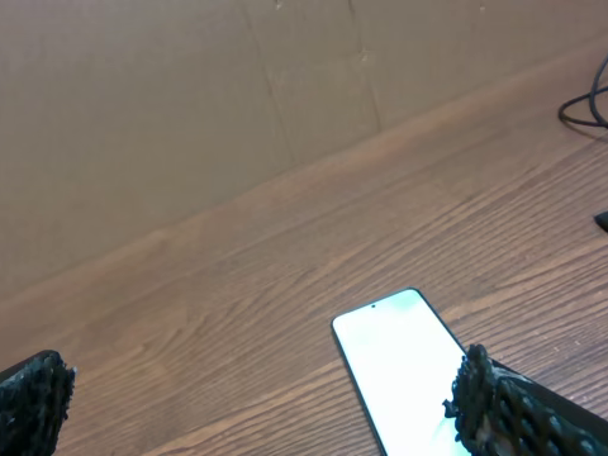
Prompt: does point x=384, y=407 exceed 10 cm in distance from the camera
True or false?
Response: true

Prompt: What is the distance between point x=93, y=342 and point x=150, y=341, measured point to point? No need to be exact.
Response: approx. 8 cm

Prompt: Tell me the distance from the viewpoint to point x=172, y=243. No need to be exact.
Response: approx. 56 cm

Prompt: Need depth of point x=323, y=266 from the camera. No need to be exact.
Response: approx. 42 cm

